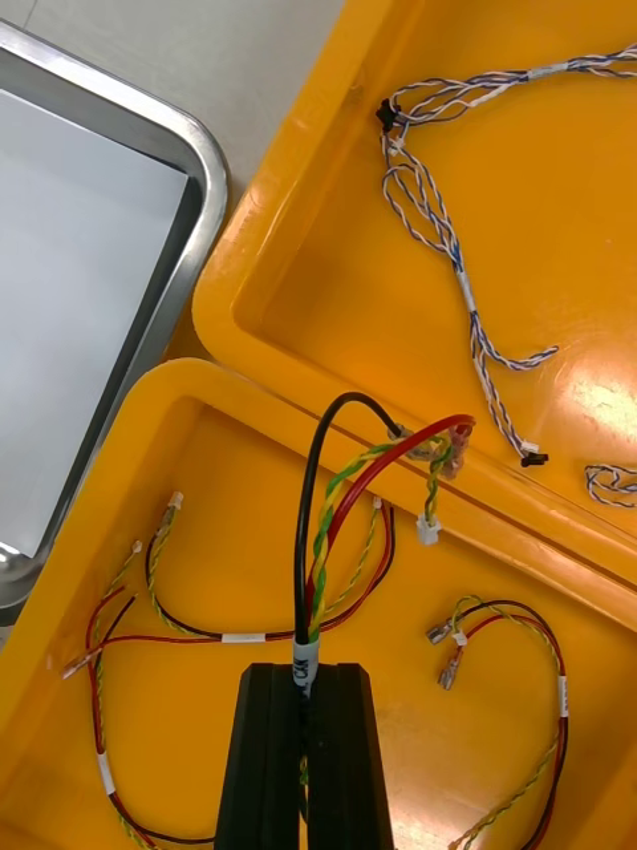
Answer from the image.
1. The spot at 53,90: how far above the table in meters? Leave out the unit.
0.021
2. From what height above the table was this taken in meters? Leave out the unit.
0.269
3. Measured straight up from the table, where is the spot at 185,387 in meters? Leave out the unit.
0.064
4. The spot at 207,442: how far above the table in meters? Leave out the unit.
0.000
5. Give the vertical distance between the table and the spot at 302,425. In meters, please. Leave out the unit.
0.064
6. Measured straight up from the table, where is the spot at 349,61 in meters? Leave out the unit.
0.064
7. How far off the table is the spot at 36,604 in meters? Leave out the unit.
0.061
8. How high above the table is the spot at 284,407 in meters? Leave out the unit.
0.064
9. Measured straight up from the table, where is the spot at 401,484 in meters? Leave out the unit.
0.062
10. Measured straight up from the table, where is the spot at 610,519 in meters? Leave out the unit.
0.000
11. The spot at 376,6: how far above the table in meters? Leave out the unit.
0.064
